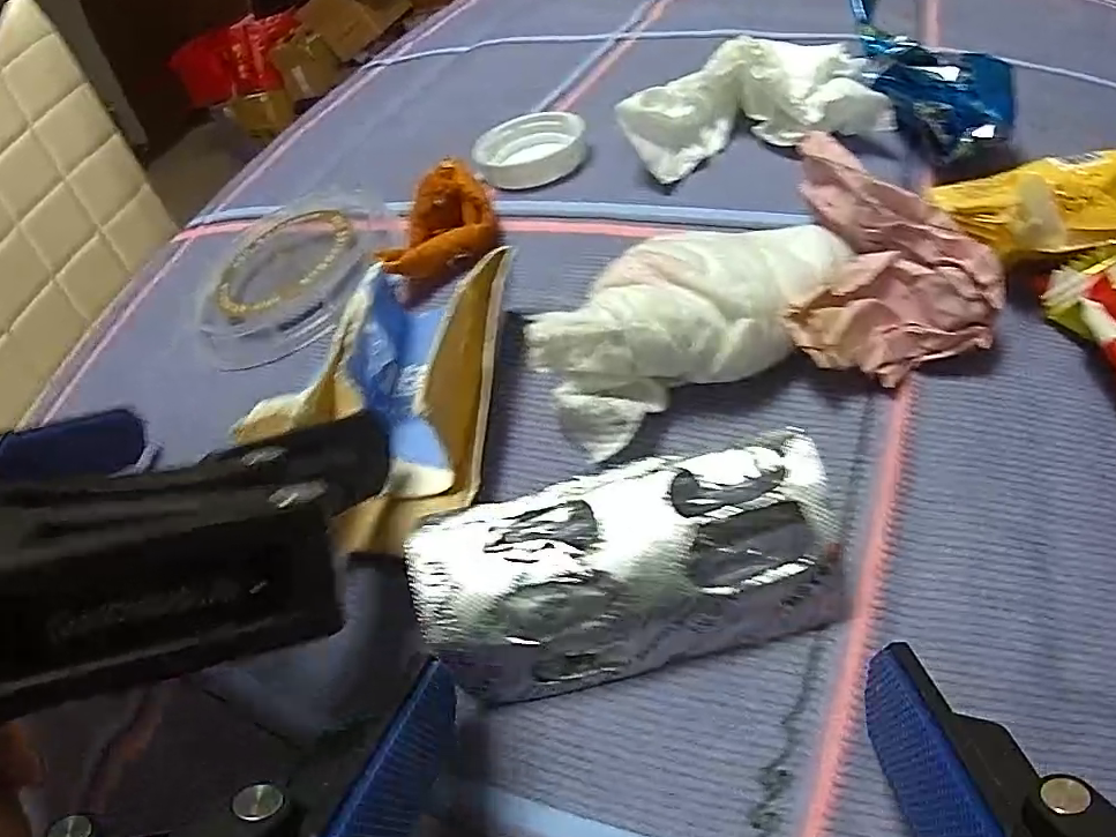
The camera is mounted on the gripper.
(1) If one person said the silver foil blister pack at (x=624, y=572) is left of the yellow wrapper at (x=1054, y=207) and another said the yellow wrapper at (x=1054, y=207) is left of the silver foil blister pack at (x=624, y=572), which claim would be right, the second claim or the first claim?
Solution: the first claim
(2) To move the yellow wrapper at (x=1054, y=207) off the picture by the shortest route, should it be slid right or left?
Solution: right
